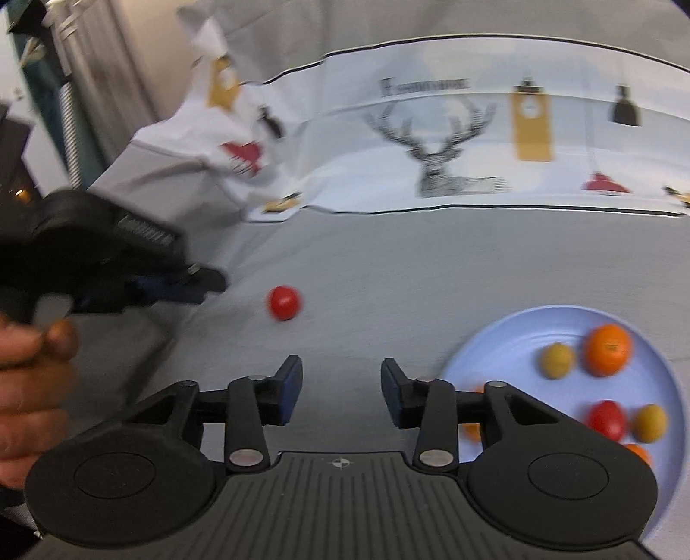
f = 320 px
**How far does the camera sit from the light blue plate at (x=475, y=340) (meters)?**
Roughly 0.214m.

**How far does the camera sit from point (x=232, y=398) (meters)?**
Roughly 0.082m.

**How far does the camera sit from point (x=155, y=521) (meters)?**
Roughly 0.035m.

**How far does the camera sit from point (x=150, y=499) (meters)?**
Roughly 0.040m.

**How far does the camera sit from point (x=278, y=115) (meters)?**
Roughly 0.459m.

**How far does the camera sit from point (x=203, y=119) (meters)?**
Roughly 0.382m.

